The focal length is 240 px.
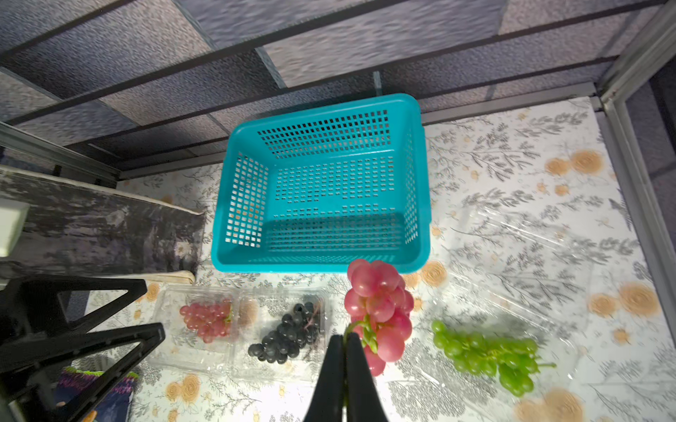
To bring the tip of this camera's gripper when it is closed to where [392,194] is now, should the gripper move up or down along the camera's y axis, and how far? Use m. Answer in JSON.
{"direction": "up", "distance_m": 0.082}

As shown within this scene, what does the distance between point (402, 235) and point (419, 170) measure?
0.125m

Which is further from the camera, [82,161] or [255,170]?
[82,161]

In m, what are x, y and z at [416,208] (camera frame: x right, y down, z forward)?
(0.109, -0.006, 0.342)

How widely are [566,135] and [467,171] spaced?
6.46 inches

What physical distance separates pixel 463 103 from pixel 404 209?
0.249 meters

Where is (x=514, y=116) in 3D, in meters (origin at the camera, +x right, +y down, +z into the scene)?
(0.314, -0.163, 0.430)

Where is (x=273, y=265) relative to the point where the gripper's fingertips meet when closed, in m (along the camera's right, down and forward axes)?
(-0.103, 0.024, 0.264)

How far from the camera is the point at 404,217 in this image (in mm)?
430

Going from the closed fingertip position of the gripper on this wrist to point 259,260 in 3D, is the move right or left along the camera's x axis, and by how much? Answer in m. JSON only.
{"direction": "left", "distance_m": 0.148}

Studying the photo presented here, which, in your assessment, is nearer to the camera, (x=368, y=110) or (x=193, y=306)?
(x=368, y=110)

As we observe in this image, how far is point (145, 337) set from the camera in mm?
185

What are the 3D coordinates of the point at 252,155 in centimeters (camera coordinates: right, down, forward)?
(-18.2, -11.0, 48.7)

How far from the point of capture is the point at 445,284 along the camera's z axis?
0.390 metres

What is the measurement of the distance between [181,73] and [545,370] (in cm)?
71.2

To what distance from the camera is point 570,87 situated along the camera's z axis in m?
0.443

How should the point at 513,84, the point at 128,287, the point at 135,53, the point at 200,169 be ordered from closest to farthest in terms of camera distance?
the point at 128,287
the point at 135,53
the point at 513,84
the point at 200,169

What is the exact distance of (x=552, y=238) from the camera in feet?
1.204

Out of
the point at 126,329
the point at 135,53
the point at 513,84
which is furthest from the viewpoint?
the point at 513,84

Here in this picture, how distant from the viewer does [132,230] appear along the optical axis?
0.433m

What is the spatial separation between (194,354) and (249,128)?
429mm

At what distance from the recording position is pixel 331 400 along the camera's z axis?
6.4cm

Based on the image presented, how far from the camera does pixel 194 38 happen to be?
1.167 feet

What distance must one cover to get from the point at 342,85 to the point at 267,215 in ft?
0.933

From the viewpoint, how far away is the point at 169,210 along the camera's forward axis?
0.489 meters

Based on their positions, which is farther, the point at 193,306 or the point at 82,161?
the point at 82,161

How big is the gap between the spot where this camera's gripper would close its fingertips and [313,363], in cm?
37.2
